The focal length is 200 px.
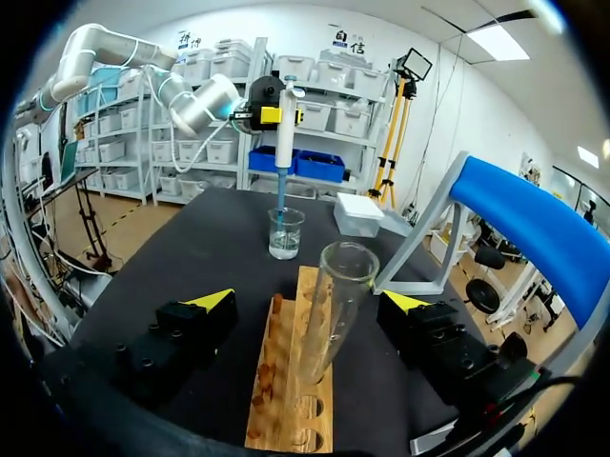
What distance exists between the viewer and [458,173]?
221 mm

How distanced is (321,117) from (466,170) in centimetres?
148.0

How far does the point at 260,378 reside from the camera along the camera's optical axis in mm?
138

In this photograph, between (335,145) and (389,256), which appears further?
(335,145)

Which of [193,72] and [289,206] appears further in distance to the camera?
[193,72]

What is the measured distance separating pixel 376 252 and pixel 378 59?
91.65 inches

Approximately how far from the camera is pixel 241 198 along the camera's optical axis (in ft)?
1.968

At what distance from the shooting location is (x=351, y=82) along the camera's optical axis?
1.425m

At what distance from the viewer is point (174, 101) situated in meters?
0.358

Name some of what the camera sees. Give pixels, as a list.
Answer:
- rack [287,390]
- tube [334,305]

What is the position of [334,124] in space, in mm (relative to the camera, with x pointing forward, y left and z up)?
(1546, -211, 830)

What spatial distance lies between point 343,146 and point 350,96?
613 mm

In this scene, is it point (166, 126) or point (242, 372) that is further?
point (166, 126)

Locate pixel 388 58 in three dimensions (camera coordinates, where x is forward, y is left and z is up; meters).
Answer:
(1.595, -0.911, 1.885)

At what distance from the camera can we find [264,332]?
9.31 inches

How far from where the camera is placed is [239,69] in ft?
4.625

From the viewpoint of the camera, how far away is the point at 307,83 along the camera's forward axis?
4.478 feet

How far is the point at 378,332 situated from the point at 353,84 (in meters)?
1.817
